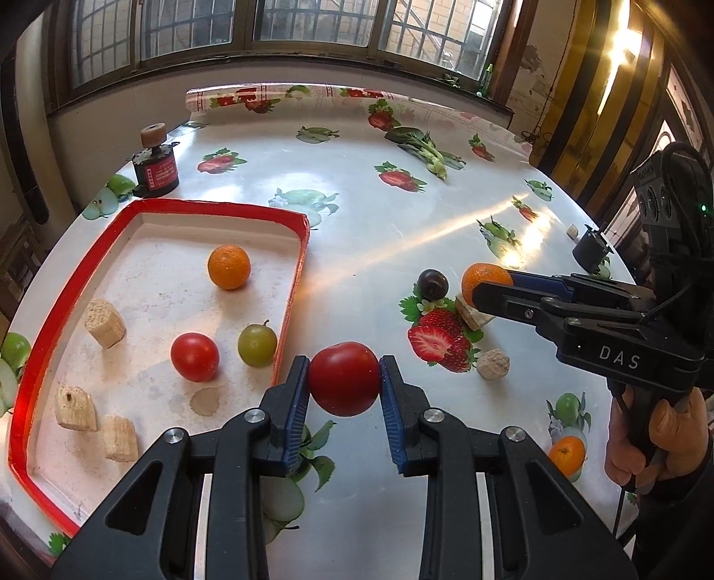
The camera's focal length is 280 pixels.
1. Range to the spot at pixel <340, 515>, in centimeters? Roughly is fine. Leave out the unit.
12
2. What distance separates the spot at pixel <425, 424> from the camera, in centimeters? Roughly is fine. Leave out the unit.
7
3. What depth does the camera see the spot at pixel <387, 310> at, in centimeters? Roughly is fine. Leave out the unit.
22
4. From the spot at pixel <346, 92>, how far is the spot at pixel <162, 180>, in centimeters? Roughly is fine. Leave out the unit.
37
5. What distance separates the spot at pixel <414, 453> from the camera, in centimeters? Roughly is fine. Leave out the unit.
7
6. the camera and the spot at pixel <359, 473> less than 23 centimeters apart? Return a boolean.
true
